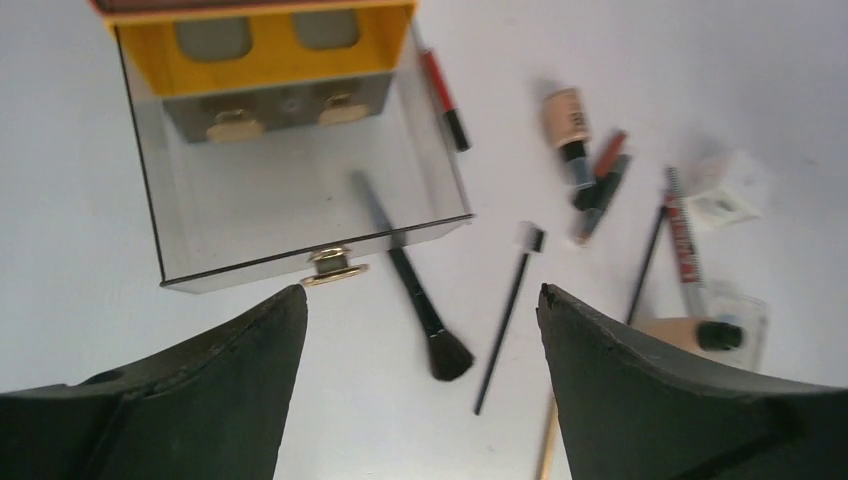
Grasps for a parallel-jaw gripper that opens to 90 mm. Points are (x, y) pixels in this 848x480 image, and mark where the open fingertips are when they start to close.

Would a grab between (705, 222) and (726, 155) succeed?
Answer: Yes

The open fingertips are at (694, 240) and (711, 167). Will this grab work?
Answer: No

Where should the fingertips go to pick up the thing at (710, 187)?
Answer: [[712, 154], [727, 230]]

